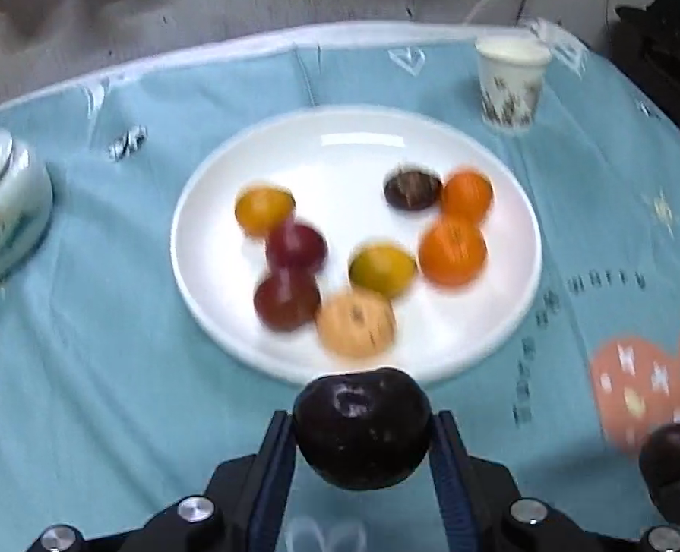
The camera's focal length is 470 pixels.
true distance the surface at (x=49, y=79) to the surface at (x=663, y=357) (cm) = 118.0
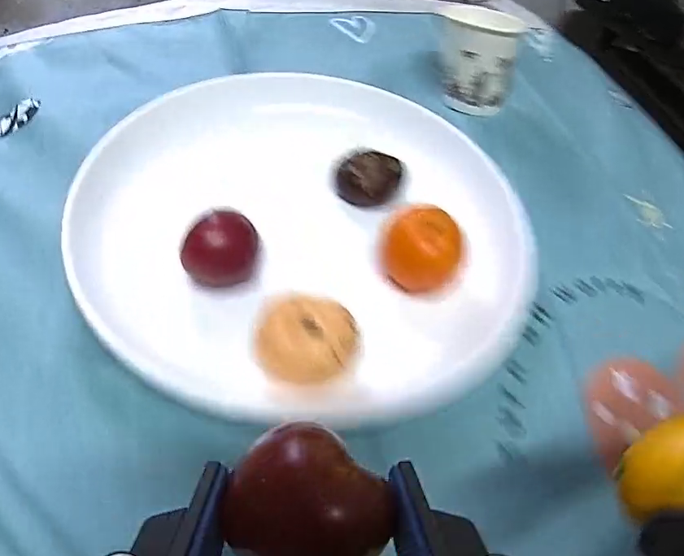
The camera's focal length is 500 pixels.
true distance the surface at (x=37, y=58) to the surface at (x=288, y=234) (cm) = 31.8
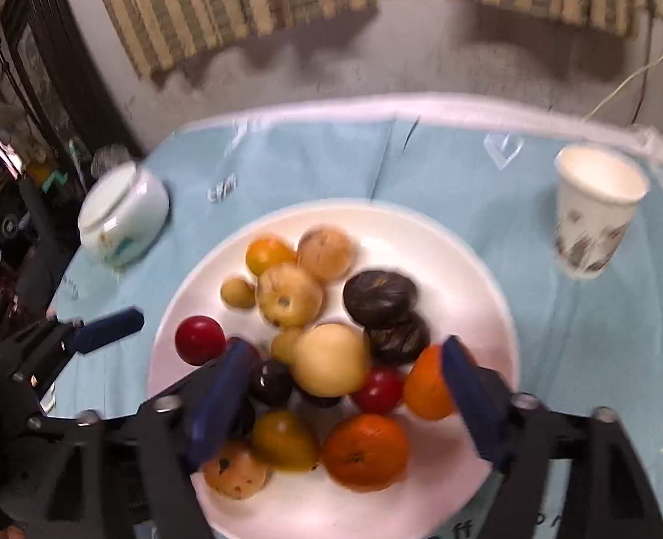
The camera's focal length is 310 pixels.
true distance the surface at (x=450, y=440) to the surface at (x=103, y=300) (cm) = 39.1
